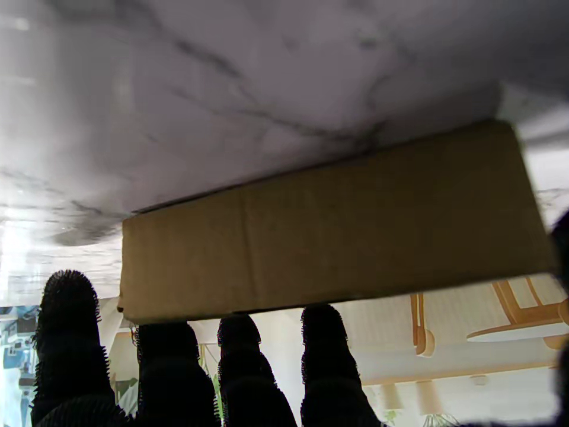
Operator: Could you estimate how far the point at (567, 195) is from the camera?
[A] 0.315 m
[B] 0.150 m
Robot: [B]
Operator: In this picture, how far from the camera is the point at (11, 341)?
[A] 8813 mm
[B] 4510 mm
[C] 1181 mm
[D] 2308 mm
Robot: [C]
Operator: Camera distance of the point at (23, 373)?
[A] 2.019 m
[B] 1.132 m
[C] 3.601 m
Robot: [B]
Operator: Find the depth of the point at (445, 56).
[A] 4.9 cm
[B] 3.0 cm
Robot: [A]
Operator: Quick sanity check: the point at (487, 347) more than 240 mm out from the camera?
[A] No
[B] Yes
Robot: [B]
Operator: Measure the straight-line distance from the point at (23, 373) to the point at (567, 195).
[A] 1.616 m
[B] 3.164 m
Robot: [A]
